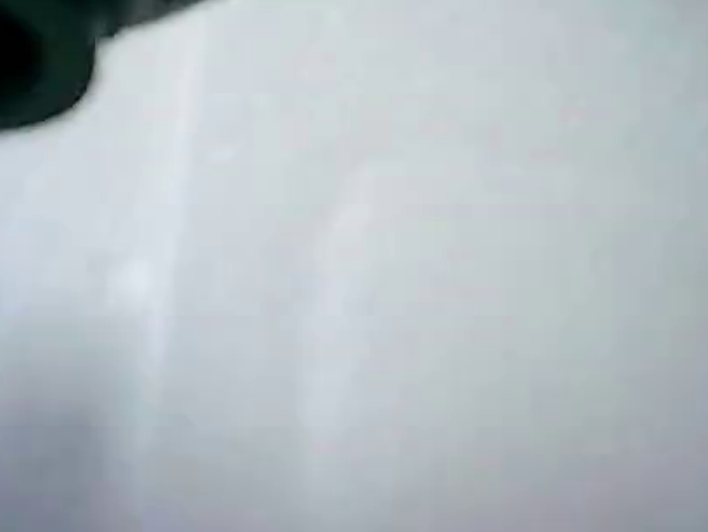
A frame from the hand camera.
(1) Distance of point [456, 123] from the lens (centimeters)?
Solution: 8
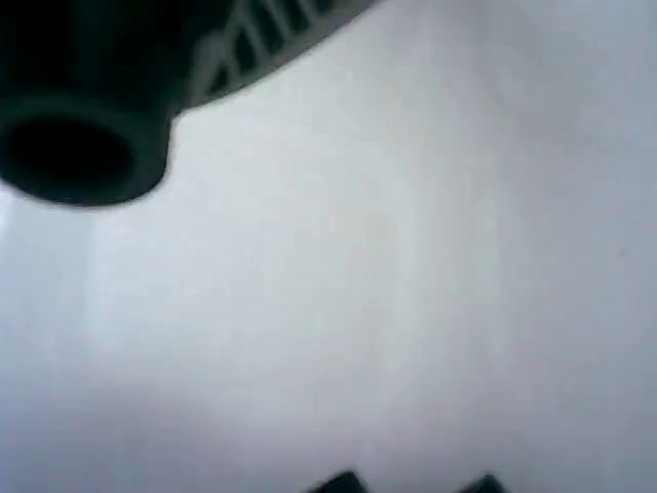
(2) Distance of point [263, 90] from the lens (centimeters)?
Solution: 9
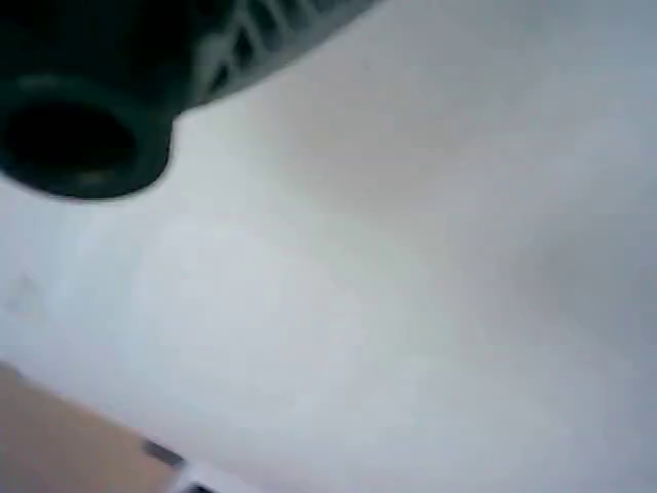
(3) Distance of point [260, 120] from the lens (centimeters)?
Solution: 13
